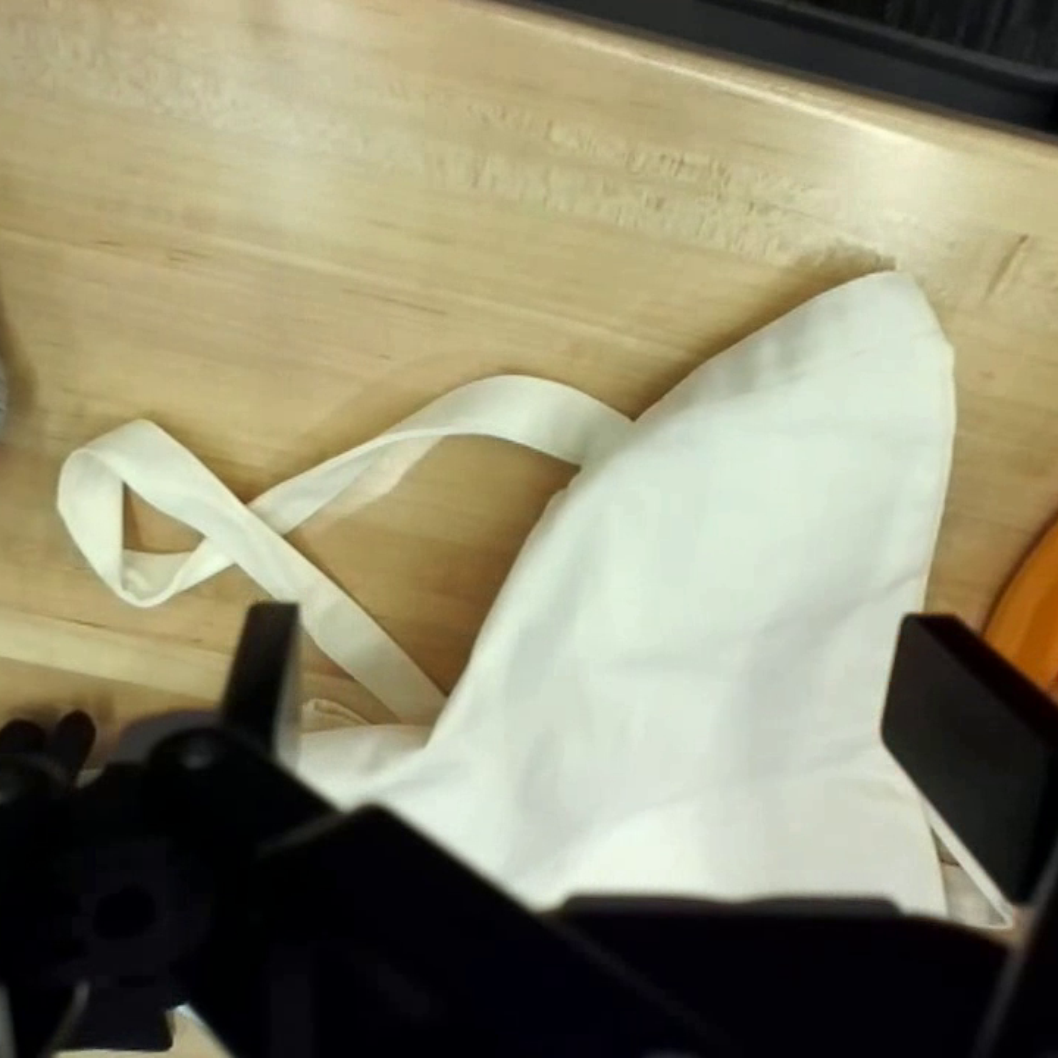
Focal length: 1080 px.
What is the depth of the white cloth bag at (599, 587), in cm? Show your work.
Actual size ≈ 29.6 cm
Edge pixels: (106, 580), (922, 593)
Size in pixels = sqrt((922 - 106)^2 + (593 - 580)^2) = 816 px
Distance from the camera = focal length * actual size / size in pixels = 1080 * 29.6 / 816 = 39.2 cm
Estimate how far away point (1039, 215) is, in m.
0.34
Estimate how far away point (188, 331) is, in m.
0.37
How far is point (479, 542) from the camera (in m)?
0.41
